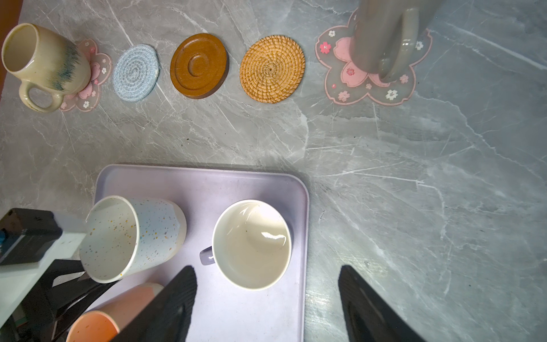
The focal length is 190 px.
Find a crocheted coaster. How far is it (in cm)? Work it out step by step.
Location: (272, 67)
Endpoints: (258, 101), (285, 36)
Apparent size = sqrt((285 - 258)**2 + (101 - 36)**2) = 70 px
Actual size ~ 10.6 cm
Depth = focal length * actual size / apparent size = 190 * 10.6 / 70 = 28.8 cm
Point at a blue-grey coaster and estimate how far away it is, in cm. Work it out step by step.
Location: (137, 67)
Endpoints: (125, 100), (146, 44)
Apparent size = sqrt((146 - 125)**2 + (100 - 44)**2) = 60 px
Actual size ~ 10.9 cm
Depth = focal length * actual size / apparent size = 190 * 10.9 / 60 = 34.5 cm
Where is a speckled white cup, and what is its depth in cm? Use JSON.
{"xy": [116, 221], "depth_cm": 26.5}
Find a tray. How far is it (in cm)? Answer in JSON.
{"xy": [234, 314], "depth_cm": 28.1}
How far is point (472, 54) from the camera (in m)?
0.25
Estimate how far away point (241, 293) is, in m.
0.28
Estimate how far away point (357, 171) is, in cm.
26.8
